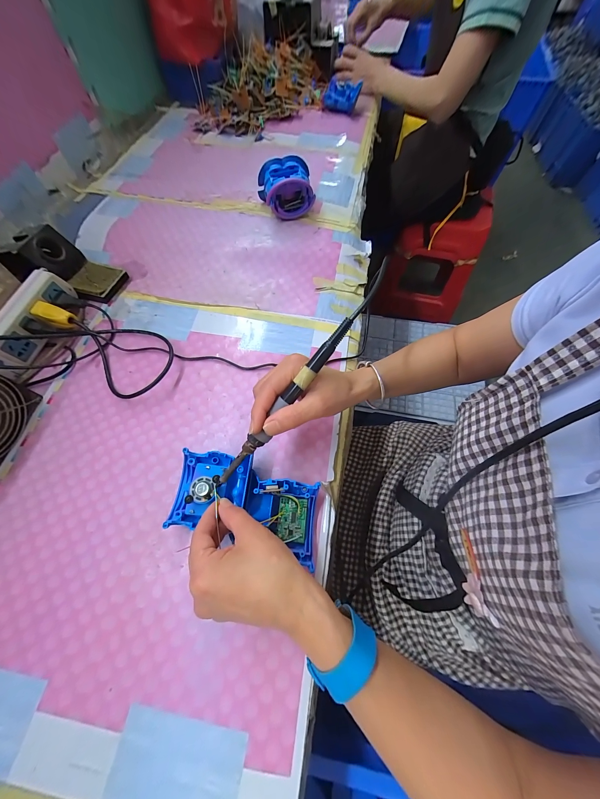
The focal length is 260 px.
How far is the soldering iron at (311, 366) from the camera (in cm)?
25.0
